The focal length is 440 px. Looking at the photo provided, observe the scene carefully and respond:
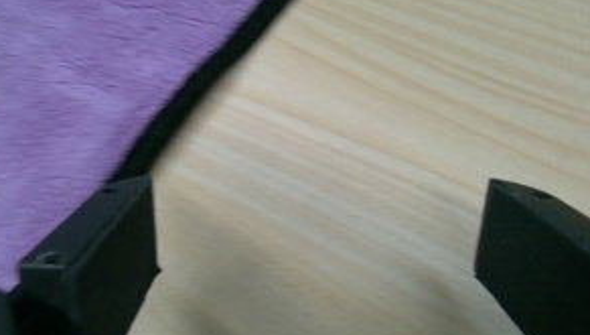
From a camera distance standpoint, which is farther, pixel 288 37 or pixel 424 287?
pixel 288 37

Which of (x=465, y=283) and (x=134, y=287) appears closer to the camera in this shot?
(x=134, y=287)

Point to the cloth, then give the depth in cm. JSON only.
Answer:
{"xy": [27, 78], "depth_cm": 15.2}

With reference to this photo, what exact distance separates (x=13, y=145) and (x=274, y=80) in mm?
89

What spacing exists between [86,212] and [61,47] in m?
0.11

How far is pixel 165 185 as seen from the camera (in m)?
0.13

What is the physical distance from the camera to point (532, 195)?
0.08m

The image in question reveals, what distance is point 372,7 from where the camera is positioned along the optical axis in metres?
0.17

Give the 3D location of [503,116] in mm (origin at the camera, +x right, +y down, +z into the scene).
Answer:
(66, -16, 143)

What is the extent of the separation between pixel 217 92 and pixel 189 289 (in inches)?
2.61

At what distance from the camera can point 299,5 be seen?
0.17 meters

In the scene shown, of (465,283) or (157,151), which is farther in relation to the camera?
(157,151)

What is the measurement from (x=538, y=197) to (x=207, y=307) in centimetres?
8.0

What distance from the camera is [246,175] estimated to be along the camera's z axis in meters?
0.13

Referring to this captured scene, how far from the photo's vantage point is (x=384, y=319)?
0.370ft

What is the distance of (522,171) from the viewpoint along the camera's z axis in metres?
0.13

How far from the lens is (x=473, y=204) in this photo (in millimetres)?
128

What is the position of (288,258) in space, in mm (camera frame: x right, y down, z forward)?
(-2, 25, 121)
